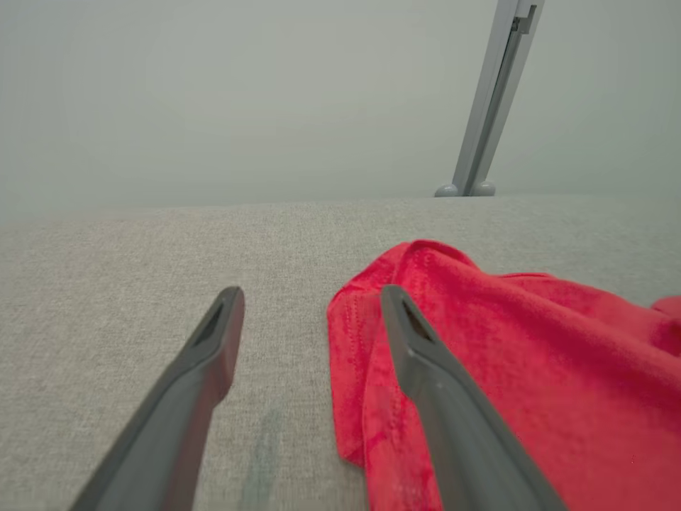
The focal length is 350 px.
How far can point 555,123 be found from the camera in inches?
23.33

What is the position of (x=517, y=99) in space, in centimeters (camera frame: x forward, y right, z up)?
(56.3, 27.7, 24.6)

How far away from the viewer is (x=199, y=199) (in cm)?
58.4

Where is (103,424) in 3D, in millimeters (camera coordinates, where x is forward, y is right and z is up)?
(139, -103, -74)

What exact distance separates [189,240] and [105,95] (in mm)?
368

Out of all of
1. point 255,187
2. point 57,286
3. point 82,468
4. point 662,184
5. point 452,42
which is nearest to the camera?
point 82,468

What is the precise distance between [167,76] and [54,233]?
0.297 meters

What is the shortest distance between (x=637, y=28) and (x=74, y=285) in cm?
76.2

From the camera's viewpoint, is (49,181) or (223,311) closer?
(223,311)

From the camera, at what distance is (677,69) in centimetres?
55.2

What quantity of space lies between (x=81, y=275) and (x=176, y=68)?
14.39 inches

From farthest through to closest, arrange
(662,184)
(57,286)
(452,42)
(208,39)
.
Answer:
(662,184)
(452,42)
(208,39)
(57,286)

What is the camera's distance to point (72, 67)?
44.4cm

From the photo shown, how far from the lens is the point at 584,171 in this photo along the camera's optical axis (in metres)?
0.652

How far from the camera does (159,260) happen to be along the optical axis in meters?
0.236

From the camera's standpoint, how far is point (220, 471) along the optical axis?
0.418ft

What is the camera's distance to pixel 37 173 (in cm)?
52.0

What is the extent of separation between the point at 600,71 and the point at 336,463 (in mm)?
682

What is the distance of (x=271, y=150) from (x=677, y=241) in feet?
1.613

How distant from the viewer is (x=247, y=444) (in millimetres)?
136

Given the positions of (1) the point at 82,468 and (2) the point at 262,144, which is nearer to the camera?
(1) the point at 82,468

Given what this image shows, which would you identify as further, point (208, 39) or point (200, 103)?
point (200, 103)

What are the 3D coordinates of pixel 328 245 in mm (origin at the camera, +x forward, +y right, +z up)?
(257, -9, 7)
